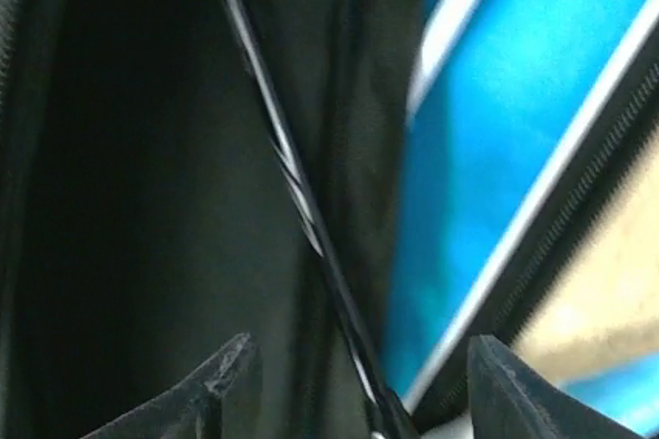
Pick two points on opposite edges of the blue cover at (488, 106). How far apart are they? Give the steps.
True size ≈ 3.4 cm
Edge pixels: (440, 77), (554, 146)
Size in pixels = √((554 - 440)² + (146 - 77)²) = 133 px
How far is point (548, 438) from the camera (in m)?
0.089
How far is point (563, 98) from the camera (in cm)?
16.1
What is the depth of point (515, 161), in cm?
17.1
